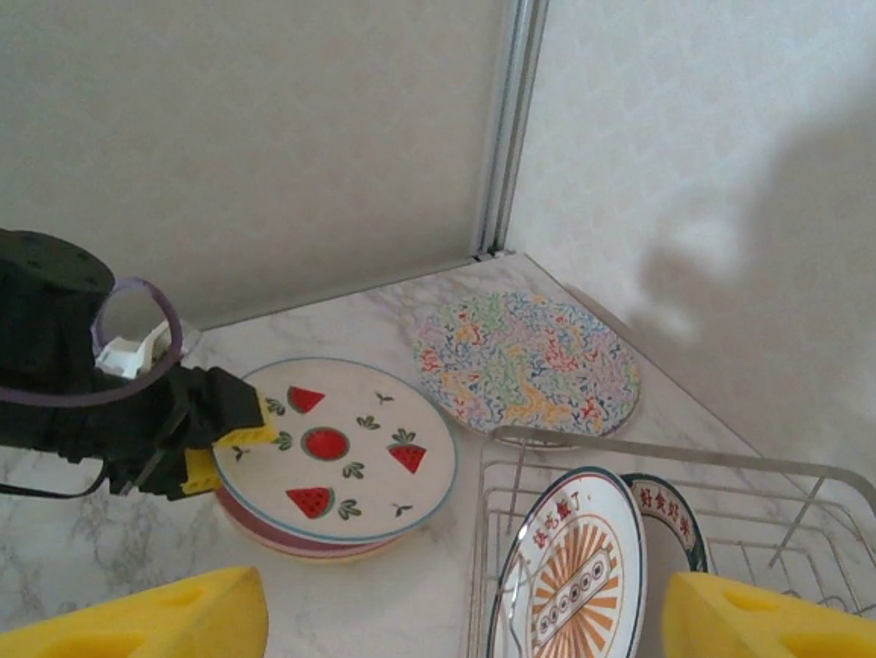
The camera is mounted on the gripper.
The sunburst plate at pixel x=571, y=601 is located 0.31 metres from the end effector's fingertips.
